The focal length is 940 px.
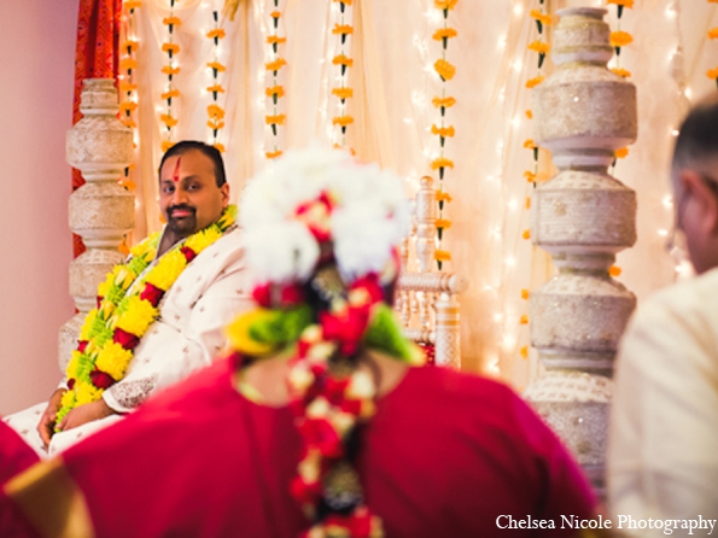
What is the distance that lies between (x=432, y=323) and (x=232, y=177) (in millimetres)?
1566

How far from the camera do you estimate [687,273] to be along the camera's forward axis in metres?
2.99

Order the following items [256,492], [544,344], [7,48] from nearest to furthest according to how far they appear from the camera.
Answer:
[256,492] < [544,344] < [7,48]

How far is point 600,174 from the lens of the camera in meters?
2.87

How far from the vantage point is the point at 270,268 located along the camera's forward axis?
1.30 meters

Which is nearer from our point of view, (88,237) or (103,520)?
(103,520)

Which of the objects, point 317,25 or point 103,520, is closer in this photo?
point 103,520

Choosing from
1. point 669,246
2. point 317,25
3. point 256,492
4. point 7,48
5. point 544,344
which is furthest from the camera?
point 7,48

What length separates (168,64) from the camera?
487 centimetres

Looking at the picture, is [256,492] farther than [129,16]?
No

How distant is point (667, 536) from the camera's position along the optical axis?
1.24 metres

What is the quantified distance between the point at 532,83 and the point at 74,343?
2448 millimetres

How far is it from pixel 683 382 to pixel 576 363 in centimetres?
161

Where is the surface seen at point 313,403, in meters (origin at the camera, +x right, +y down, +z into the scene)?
(-0.06, 0.18, 1.27)

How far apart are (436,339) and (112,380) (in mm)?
1175

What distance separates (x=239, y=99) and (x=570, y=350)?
2.52 metres

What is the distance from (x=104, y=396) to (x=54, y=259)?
95.4 inches

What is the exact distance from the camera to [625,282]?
10.7 ft

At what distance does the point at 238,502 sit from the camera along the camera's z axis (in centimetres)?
123

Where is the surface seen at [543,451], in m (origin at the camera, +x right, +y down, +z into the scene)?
(0.26, 0.26, 1.33)

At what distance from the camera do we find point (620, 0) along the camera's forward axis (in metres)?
3.06

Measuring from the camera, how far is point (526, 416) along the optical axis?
134 cm

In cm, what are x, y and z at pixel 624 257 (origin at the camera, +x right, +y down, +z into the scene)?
(92, -4, 326)
